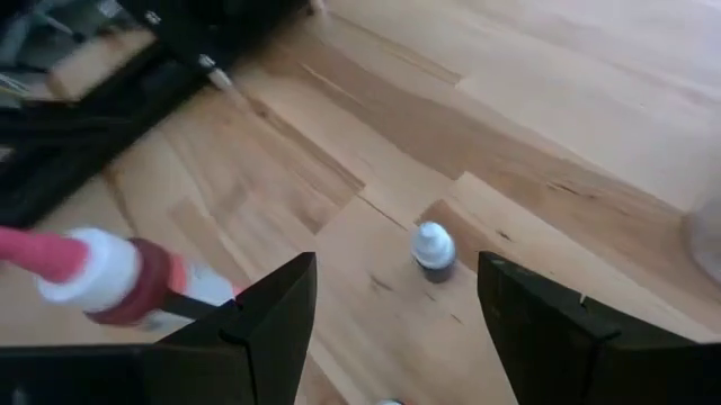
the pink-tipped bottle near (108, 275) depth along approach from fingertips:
1 cm
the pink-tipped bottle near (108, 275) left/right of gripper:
left
